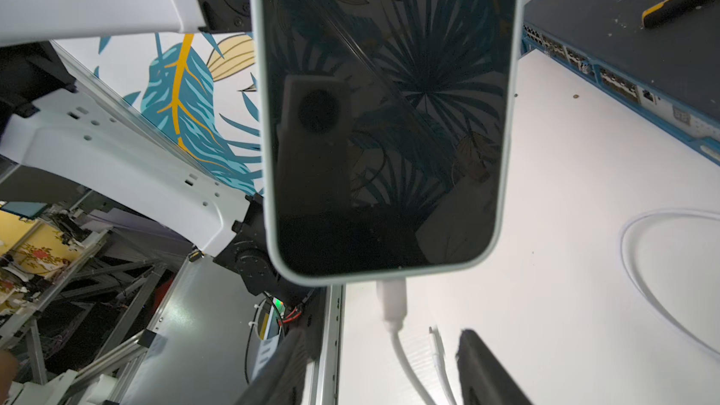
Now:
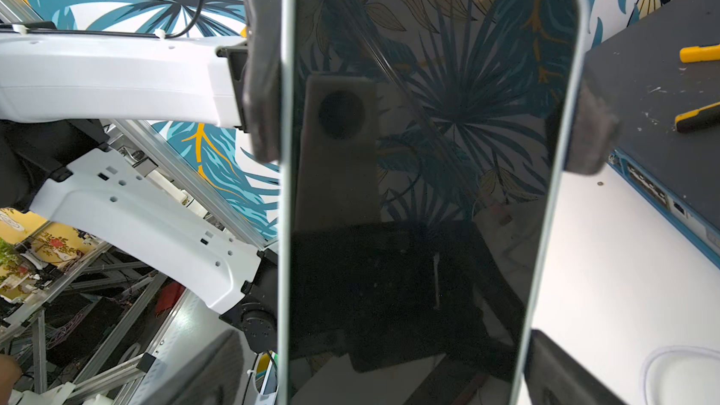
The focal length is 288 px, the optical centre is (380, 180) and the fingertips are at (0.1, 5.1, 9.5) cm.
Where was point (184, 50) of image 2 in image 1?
out of view
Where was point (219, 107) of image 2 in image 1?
[178, 3]
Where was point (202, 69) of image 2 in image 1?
out of view
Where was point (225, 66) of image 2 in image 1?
out of view
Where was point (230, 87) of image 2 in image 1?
out of view
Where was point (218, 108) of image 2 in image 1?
[177, 4]
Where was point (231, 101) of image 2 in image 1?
out of view
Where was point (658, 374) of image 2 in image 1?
[634, 238]
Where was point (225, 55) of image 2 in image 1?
out of view
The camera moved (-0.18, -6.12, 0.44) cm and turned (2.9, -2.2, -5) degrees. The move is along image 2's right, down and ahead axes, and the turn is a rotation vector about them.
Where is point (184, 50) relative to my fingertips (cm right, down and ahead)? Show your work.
In image 1: out of view, so can't triangulate
Estimated depth ≈ 19.7 cm
Right of the camera ≈ -13.4 cm
Down from the camera ≈ -8.3 cm
Offset = (right, down, depth) - fingertips = (-13.4, -8.3, 19.7) - (0.1, 5.1, 9.5) = (-13.5, -13.4, 10.2) cm
Would the fingertips close on that exact spot? no
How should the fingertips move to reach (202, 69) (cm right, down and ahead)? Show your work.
In image 1: out of view, so can't triangulate
Estimated depth ≈ 19.7 cm
Right of the camera ≈ -12.2 cm
Down from the camera ≈ -7.1 cm
Offset = (right, down, depth) - fingertips = (-12.2, -7.1, 19.7) - (0.1, 5.1, 9.5) = (-12.3, -12.2, 10.2) cm
Would the fingertips close on that exact spot? no
